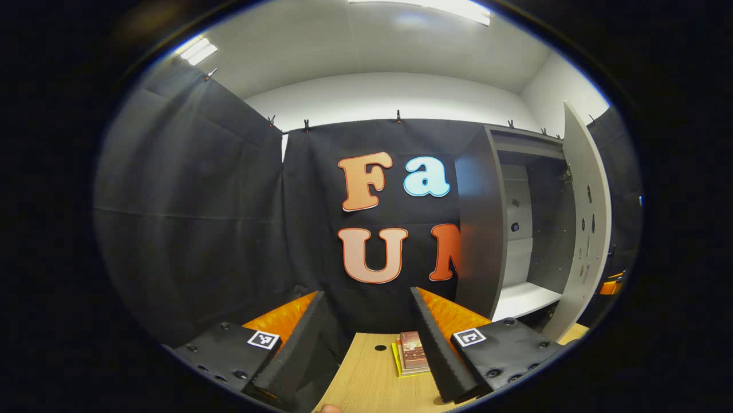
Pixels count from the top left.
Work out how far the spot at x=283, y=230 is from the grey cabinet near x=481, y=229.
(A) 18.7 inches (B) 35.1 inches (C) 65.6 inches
(B)
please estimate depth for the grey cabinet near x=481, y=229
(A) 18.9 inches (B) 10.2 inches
(A)
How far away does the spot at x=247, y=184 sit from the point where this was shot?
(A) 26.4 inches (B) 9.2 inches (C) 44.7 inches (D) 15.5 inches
(A)
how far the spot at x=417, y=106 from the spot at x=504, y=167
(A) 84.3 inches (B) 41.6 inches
(B)
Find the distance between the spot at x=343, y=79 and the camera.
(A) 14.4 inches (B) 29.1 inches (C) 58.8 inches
(C)
